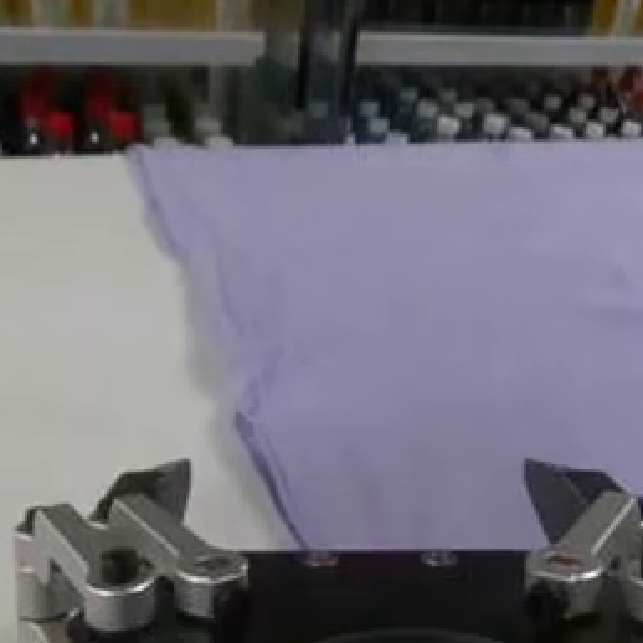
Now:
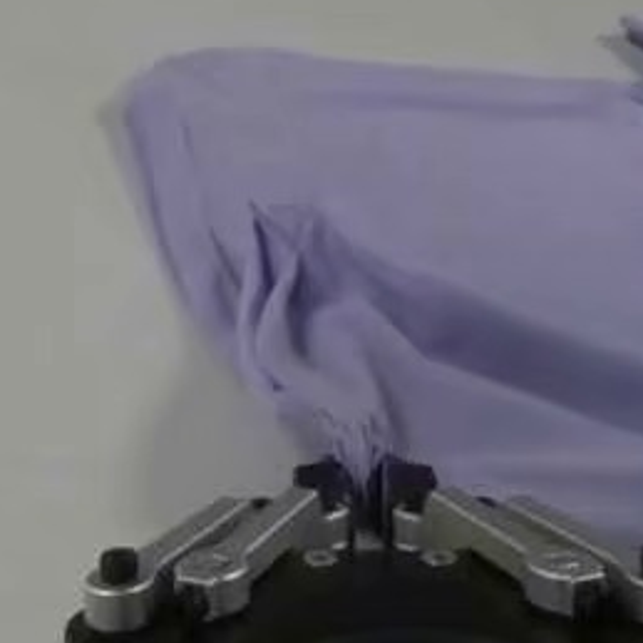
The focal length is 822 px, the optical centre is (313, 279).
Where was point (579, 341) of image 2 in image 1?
out of view
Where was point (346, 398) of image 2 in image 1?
out of view
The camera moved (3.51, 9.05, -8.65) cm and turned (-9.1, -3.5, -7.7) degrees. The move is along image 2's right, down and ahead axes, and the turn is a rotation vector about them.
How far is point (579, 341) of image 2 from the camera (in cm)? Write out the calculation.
Match in image 1: out of view, so can't triangulate
Depth ~ 28.9 cm
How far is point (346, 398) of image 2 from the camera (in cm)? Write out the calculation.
Match in image 1: out of view, so can't triangulate
Depth ~ 26.9 cm
